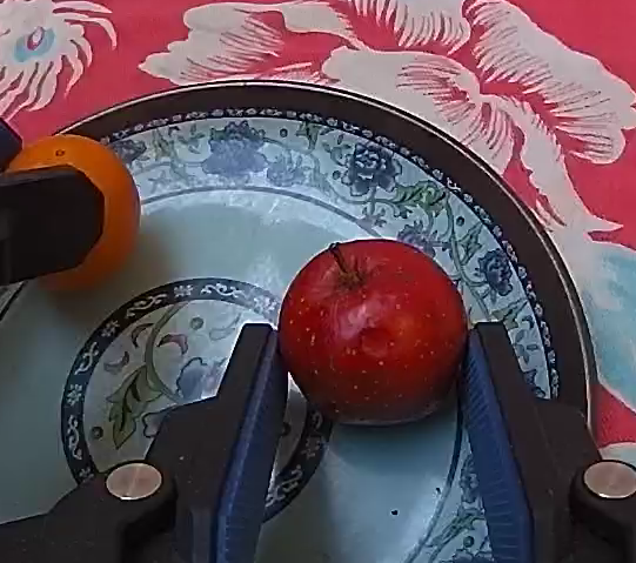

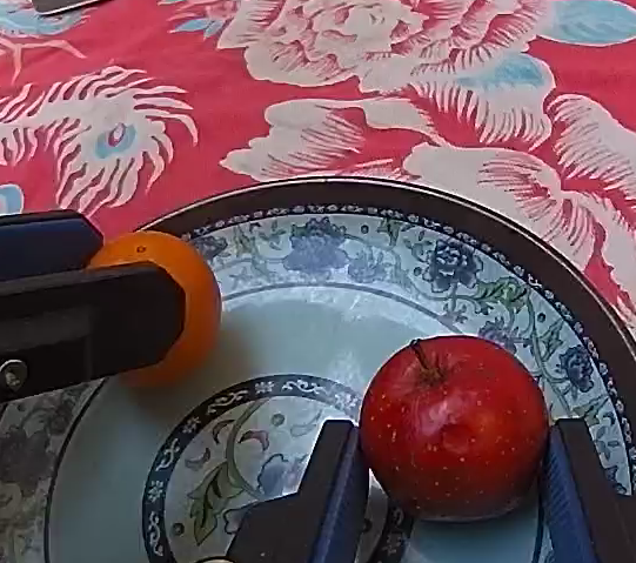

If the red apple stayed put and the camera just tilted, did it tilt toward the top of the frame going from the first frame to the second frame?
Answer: yes
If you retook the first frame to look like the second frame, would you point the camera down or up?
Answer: up
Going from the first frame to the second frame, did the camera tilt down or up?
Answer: up
